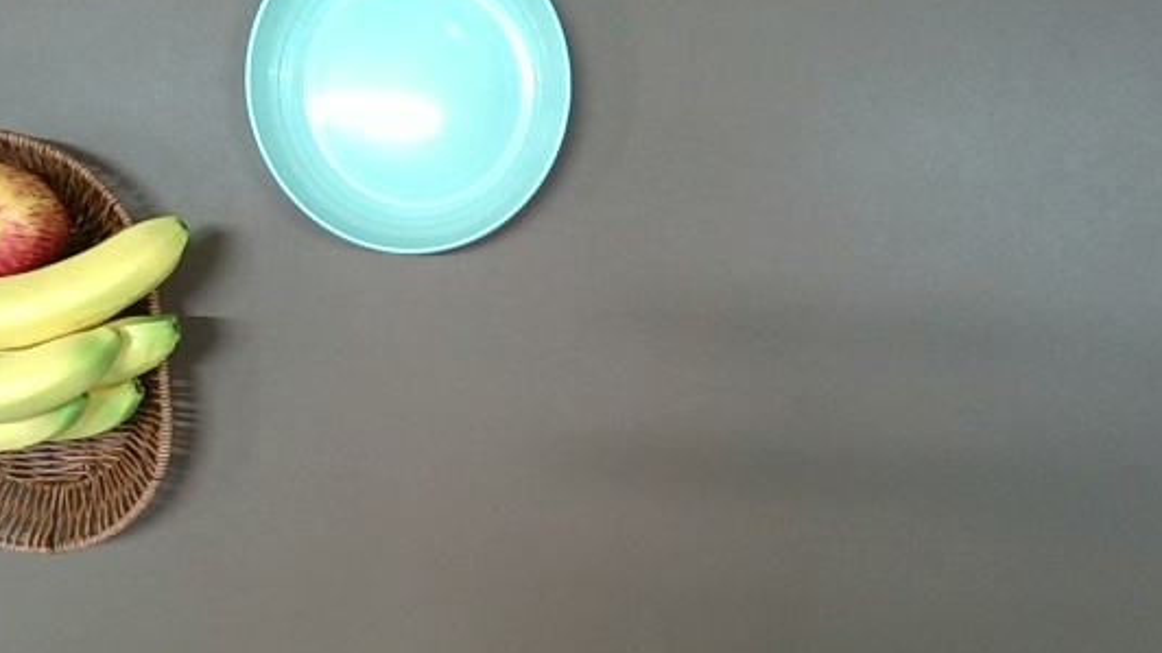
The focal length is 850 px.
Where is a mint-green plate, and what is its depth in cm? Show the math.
Location: (411, 84)
Opposite edges: (245, 82), (571, 82)
Apparent size = 571 − 245 = 326 px
Real size ≈ 19.8 cm
Distance from the camera = focal length × real size / apparent size = 850 × 19.8 / 326 = 51.6 cm
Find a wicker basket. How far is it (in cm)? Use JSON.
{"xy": [27, 505], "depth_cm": 58.7}
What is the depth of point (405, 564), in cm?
61.1
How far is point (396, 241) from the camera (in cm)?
53.8
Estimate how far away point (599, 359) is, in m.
0.573
